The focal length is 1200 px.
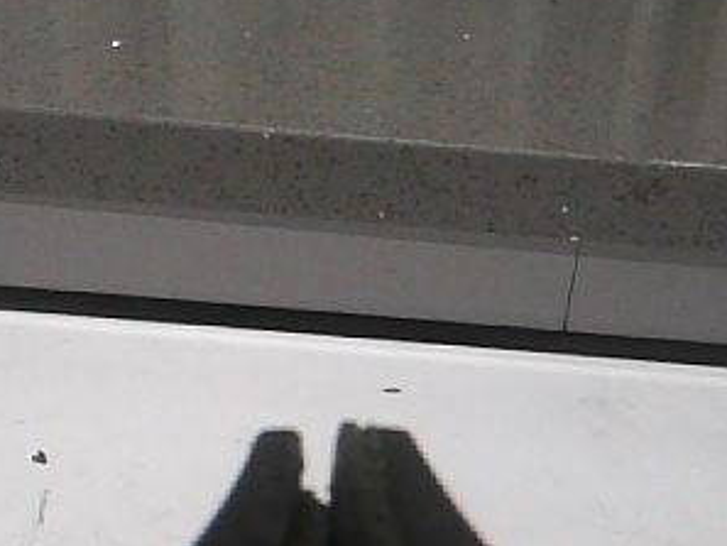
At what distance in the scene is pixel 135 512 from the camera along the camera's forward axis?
413 mm

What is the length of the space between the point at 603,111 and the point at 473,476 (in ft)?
0.658

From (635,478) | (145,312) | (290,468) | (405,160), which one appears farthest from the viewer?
(145,312)

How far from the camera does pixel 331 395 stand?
0.496 metres

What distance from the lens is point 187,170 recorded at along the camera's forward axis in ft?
1.672

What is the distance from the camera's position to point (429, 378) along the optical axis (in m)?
0.515

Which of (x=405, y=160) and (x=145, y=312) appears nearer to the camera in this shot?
(x=405, y=160)

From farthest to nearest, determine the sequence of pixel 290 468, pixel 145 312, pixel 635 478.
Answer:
pixel 145 312
pixel 635 478
pixel 290 468

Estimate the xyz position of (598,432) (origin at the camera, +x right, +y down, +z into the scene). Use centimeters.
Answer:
(9.5, 6.4, 48.8)

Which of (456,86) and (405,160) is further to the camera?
(456,86)

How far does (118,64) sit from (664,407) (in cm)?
29.4

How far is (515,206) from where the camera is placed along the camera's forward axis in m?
0.514

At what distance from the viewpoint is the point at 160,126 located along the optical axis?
19.70 inches

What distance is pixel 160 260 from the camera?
1.755 ft

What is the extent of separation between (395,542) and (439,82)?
0.506m

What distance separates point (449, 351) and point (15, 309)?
195mm

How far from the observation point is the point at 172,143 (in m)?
0.504

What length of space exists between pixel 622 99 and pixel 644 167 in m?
0.093

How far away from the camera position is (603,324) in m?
0.549

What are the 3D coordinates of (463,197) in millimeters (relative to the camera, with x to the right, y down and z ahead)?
(43, -32, 512)

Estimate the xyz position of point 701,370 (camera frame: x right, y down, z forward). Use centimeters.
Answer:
(15.1, 4.4, 54.2)

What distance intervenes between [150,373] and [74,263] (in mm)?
72

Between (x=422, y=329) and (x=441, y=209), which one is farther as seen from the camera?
(x=422, y=329)
